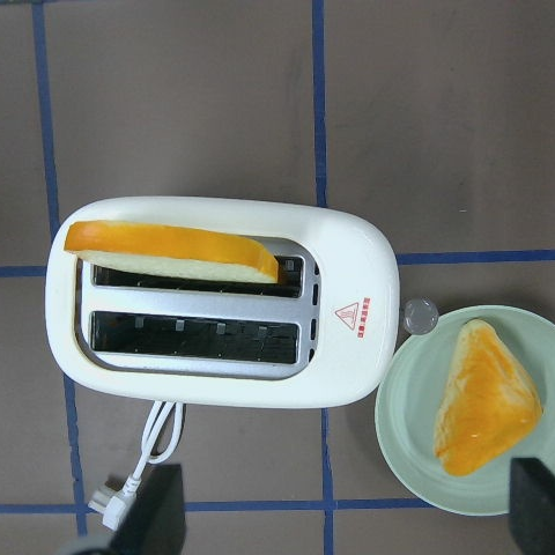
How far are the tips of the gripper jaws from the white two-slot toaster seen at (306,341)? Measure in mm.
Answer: 177
